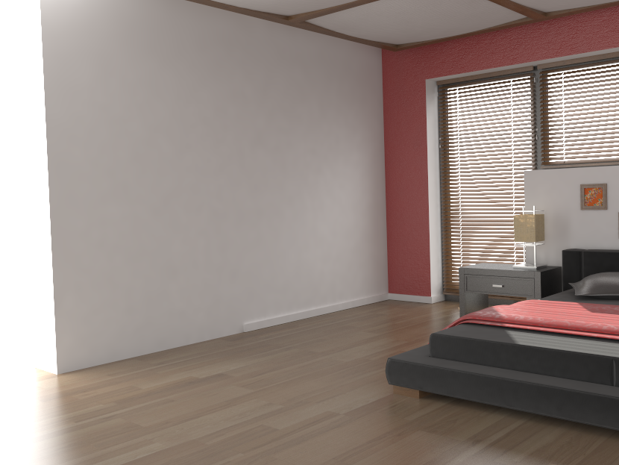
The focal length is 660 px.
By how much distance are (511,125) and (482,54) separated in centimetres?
67

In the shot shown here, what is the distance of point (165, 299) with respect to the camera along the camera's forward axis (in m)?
4.66

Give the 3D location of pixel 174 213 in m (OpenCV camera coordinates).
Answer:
(-0.95, -0.13, 4.71)

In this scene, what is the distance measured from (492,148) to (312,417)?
360cm

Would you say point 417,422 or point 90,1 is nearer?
point 417,422

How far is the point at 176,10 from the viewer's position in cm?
469

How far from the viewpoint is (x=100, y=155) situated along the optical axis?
14.1ft

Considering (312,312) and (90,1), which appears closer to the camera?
(90,1)

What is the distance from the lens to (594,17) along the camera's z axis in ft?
16.5

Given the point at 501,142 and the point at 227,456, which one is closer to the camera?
the point at 227,456

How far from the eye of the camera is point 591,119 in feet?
17.5

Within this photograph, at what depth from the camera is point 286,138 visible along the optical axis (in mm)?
5503

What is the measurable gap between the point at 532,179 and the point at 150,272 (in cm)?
311

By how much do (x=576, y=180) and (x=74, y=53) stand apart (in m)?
3.75

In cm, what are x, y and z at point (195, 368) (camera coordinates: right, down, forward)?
(-71, 84, 412)

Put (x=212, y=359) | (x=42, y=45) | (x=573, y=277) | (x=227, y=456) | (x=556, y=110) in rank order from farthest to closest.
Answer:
1. (x=556, y=110)
2. (x=573, y=277)
3. (x=212, y=359)
4. (x=42, y=45)
5. (x=227, y=456)

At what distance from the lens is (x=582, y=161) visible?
5.34 meters

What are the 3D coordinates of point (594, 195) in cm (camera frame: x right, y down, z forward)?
(220, -29, 503)

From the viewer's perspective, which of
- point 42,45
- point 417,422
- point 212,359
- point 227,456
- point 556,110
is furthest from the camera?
point 556,110

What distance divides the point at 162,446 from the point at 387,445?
946mm

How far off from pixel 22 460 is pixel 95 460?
1.02 feet

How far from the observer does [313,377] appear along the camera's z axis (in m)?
3.81

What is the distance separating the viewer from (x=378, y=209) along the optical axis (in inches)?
253
